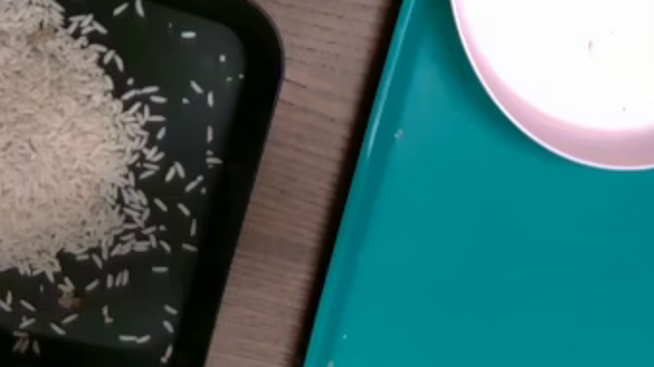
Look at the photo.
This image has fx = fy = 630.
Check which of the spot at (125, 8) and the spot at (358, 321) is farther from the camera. the spot at (358, 321)
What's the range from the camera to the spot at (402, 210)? 28.5 cm
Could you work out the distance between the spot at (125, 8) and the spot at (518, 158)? 18.3 cm
